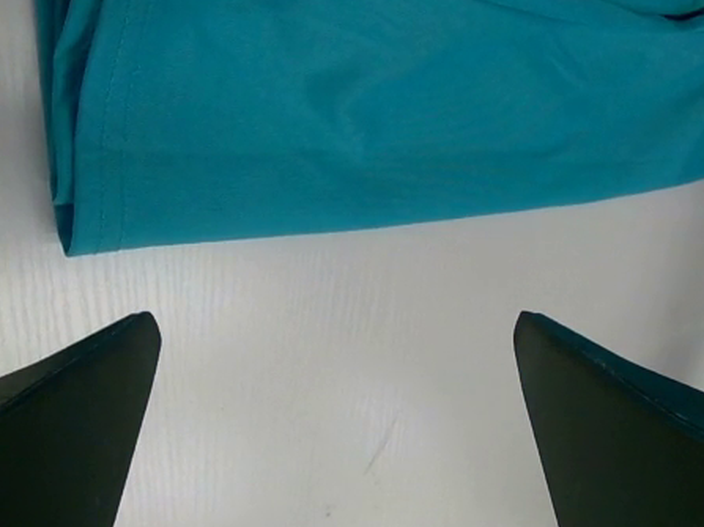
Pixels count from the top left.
Of the spot at (x=19, y=479) and the spot at (x=233, y=296), which sits deeper in the scene?
Answer: spot at (x=233, y=296)
Which object, the spot at (x=626, y=269) or the teal t-shirt at (x=385, y=71), has more distance to the camera?
Answer: spot at (x=626, y=269)
please estimate depth for the spot at (x=610, y=195)
Give it in cm. Leave out the unit.
Answer: 40.4
camera to the spot at (x=199, y=304) longer than camera to the spot at (x=585, y=372)?
Answer: Yep
